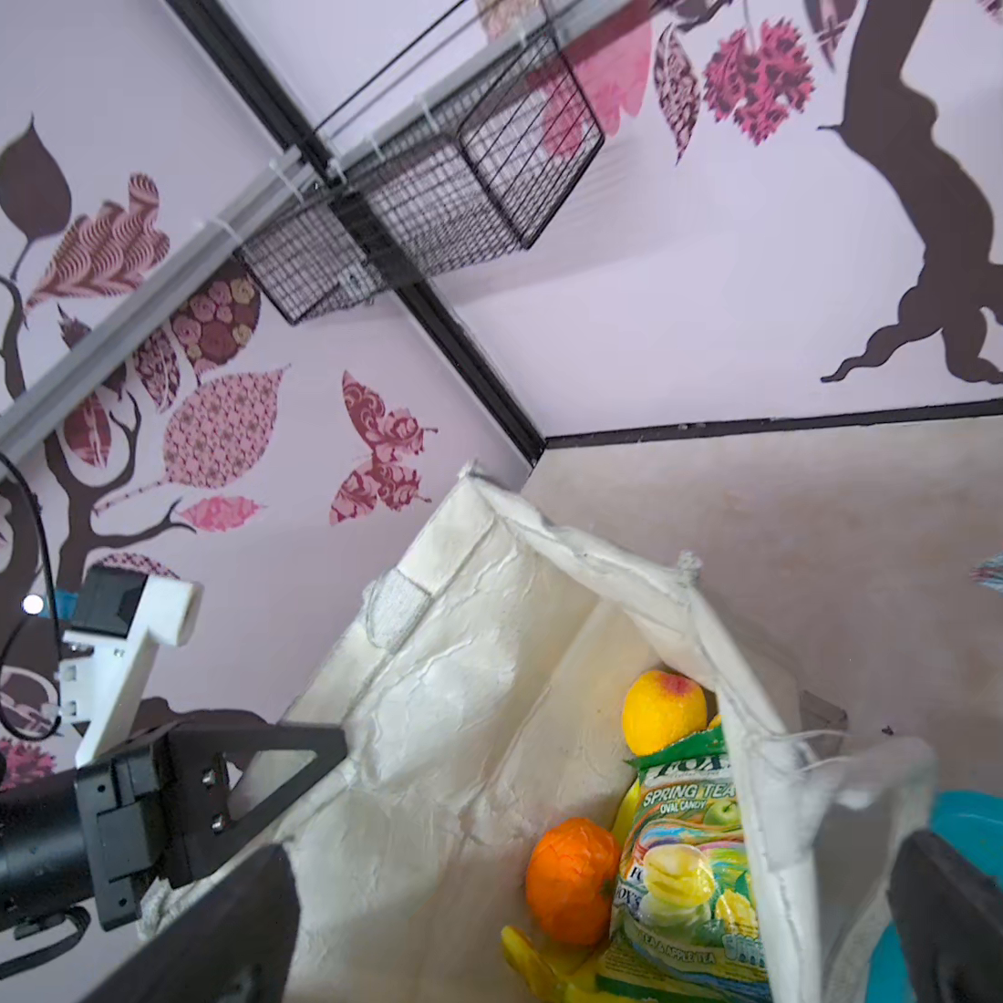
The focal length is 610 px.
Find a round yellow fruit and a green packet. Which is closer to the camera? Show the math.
Round yellow fruit: pixel (664, 712), depth ≈ 44.5 cm
Green packet: pixel (683, 955), depth ≈ 35.0 cm
Compare the depths: 35.0 < 44.5
Answer: green packet
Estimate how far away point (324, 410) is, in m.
0.732
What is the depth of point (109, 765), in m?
0.272
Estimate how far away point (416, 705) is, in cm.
36.4
